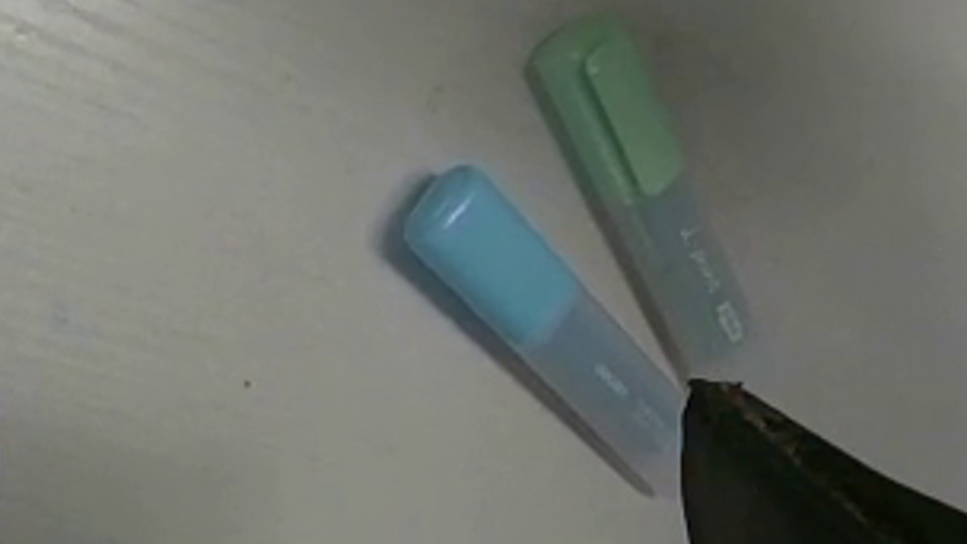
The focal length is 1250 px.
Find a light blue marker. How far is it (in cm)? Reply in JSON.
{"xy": [466, 230], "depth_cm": 27.8}
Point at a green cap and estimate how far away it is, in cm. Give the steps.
Location: (593, 81)
Opposite edges: (566, 29), (649, 194)
Size in the image = √((649 − 566)² + (194 − 29)²) = 185 px
Real size ≈ 4.5 cm
Depth = focal length × real size / size in the image = 1250 × 4.5 / 185 = 30.4 cm
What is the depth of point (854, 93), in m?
0.362
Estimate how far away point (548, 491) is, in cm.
32.3
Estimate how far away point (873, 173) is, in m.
0.371
